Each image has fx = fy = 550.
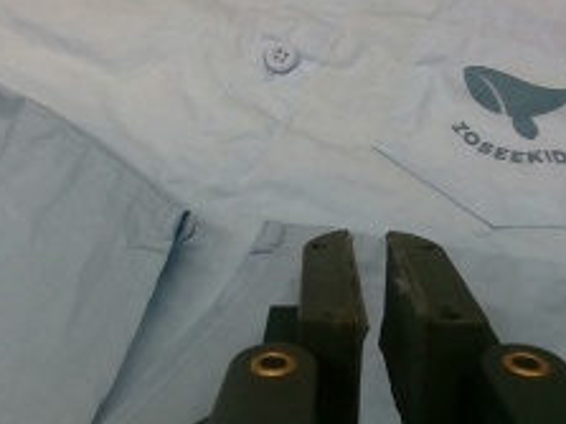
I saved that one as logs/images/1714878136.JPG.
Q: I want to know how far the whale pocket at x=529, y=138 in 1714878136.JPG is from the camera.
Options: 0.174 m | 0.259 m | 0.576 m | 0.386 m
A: 0.174 m
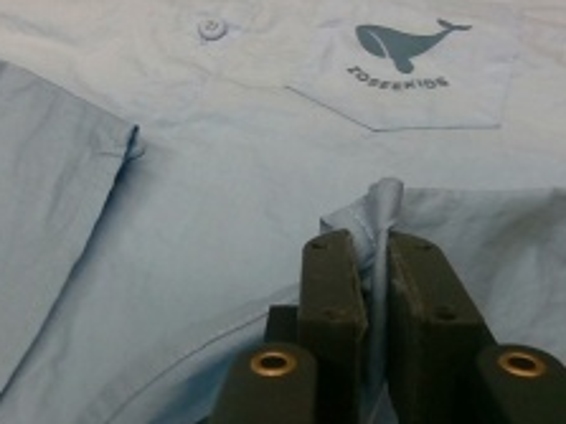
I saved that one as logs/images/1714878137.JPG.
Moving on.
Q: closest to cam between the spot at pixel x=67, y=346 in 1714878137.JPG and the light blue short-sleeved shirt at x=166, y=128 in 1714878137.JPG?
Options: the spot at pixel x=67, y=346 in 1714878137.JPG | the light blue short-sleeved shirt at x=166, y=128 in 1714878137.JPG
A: the spot at pixel x=67, y=346 in 1714878137.JPG
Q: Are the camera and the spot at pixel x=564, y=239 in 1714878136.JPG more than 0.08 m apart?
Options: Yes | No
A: Yes
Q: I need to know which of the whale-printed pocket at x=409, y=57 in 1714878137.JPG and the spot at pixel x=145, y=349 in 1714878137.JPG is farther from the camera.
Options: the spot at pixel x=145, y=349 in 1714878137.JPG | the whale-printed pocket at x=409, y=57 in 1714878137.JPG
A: the whale-printed pocket at x=409, y=57 in 1714878137.JPG
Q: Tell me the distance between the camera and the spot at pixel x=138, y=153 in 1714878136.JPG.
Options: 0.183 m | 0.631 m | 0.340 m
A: 0.183 m
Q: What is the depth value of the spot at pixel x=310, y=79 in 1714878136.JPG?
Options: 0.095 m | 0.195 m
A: 0.195 m
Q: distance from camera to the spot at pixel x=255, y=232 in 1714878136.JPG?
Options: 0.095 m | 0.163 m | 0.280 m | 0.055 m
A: 0.163 m
